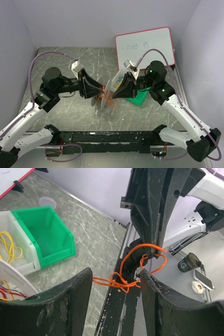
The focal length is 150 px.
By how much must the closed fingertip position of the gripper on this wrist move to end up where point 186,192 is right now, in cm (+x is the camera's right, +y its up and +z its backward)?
(14.4, 13.6, -14.2)

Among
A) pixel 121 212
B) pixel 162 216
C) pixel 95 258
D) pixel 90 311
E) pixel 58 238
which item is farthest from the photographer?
pixel 121 212

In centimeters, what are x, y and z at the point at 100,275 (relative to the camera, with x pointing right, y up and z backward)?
(-4.0, -8.5, -55.5)

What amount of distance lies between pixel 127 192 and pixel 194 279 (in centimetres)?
77.5

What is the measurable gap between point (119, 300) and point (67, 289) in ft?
1.52

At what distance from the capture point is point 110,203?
0.78 metres

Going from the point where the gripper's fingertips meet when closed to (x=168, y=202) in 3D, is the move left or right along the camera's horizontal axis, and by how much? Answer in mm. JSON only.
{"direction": "right", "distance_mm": 63}

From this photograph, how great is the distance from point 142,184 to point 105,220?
56.7 centimetres

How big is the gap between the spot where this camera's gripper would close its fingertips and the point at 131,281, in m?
0.45

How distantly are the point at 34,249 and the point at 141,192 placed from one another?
0.34 meters

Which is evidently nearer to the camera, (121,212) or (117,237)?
(117,237)

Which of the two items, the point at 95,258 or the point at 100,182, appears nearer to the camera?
the point at 95,258

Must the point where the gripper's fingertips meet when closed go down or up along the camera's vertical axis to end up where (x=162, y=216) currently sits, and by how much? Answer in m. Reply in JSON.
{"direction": "up", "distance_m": 0.061}

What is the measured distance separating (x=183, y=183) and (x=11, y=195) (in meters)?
0.62

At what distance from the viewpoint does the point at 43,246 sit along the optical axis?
0.51 metres

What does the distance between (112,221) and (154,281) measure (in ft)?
2.27

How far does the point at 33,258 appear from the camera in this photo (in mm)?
422

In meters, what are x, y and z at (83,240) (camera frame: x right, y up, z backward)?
(-0.111, 0.048, -0.614)

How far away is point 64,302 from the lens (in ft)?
0.26

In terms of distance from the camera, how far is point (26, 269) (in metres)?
0.41

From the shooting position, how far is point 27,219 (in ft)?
1.63

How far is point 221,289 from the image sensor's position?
1245 millimetres

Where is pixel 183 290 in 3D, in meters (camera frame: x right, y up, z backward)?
(0.349, -0.189, -0.714)

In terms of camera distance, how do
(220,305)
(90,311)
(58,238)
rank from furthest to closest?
1. (58,238)
2. (90,311)
3. (220,305)

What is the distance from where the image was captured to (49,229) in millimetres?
563

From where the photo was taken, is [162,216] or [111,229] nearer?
[162,216]

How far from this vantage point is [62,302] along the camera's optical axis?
0.08 metres
